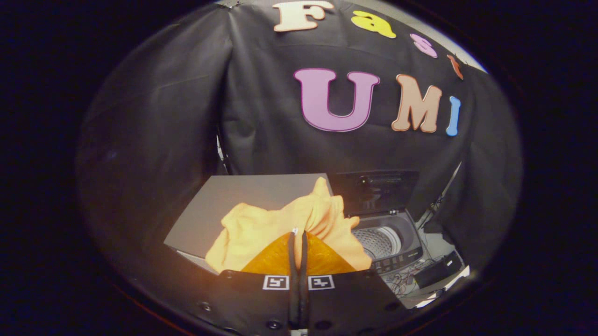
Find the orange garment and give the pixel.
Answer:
(261, 226)

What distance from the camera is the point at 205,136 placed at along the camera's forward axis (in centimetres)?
47.4

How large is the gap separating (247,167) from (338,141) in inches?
16.89

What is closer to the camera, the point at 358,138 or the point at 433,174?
the point at 358,138

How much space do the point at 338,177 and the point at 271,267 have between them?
1.349 feet

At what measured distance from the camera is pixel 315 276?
6.5 cm

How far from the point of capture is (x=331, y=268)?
78mm

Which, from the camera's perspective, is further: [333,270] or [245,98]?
[245,98]

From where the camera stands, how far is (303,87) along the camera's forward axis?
49.0 cm

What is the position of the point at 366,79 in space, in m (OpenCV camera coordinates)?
(0.242, -0.408, 0.431)

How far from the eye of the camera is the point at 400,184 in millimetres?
482

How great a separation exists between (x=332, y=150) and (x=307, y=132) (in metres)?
0.145

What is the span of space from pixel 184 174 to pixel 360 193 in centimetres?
61.1

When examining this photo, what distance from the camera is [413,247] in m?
0.395

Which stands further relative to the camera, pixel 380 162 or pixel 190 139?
pixel 380 162

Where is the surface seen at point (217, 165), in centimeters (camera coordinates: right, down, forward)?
(-36.2, -4.0, 58.3)

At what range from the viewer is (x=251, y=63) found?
1.346 feet

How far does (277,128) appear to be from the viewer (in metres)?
0.612
